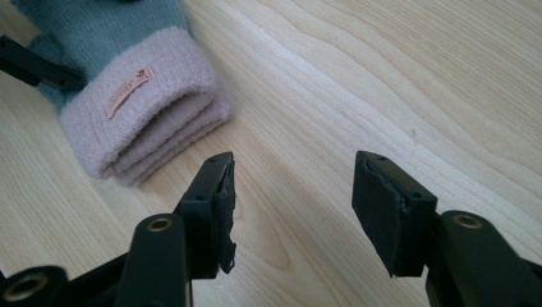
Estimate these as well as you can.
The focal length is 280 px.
Hey, can you tell me if the pink cloth at (x=175, y=108) is narrower than 17 centimetres?

Yes.

To be horizontally centred in the wrist-camera photo, does the pink cloth at (x=175, y=108) need to move right or left?

right

